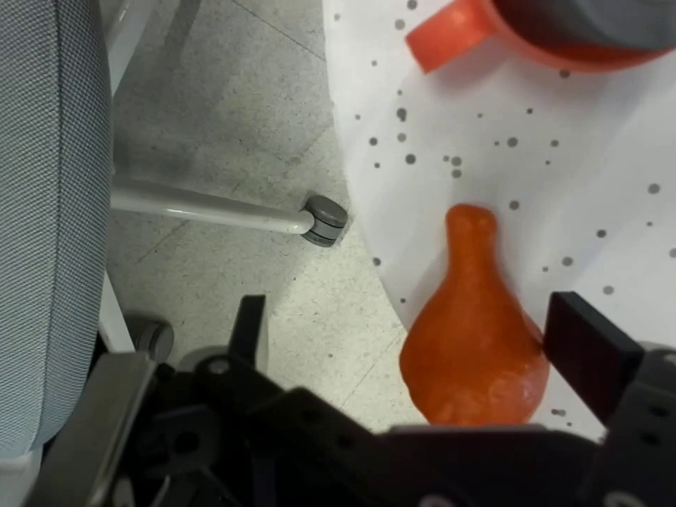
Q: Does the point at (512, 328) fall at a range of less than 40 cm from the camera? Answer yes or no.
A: yes
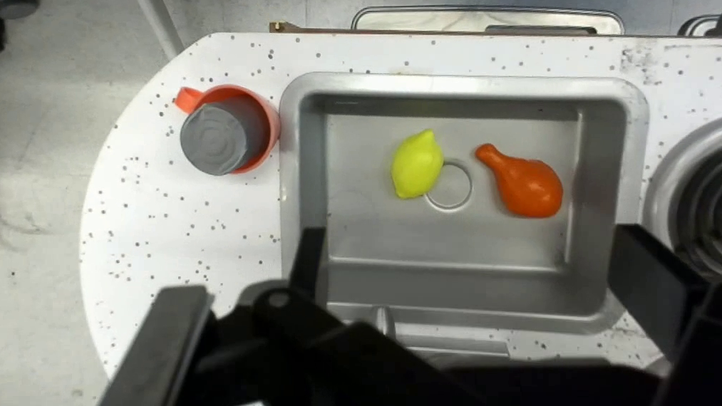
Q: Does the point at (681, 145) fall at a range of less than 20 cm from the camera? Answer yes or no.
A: no
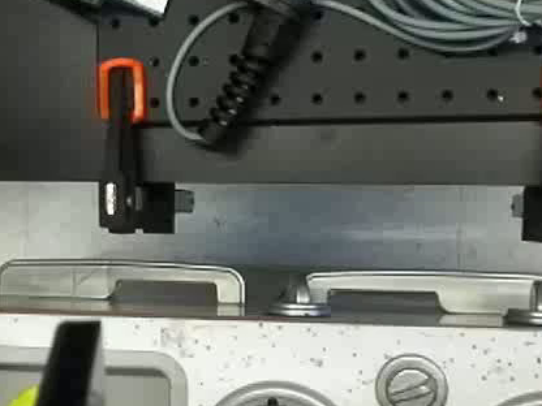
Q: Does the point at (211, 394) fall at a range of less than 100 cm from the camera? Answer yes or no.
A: yes
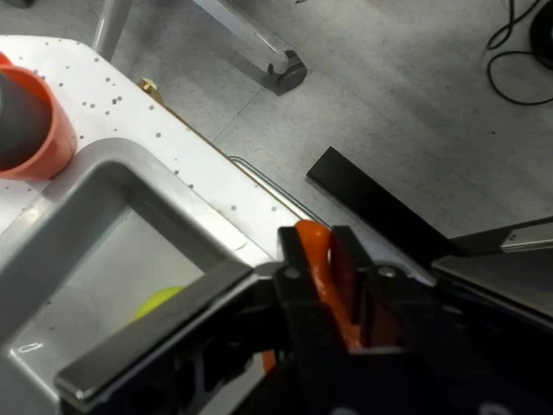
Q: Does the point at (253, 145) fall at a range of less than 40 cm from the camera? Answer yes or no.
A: no
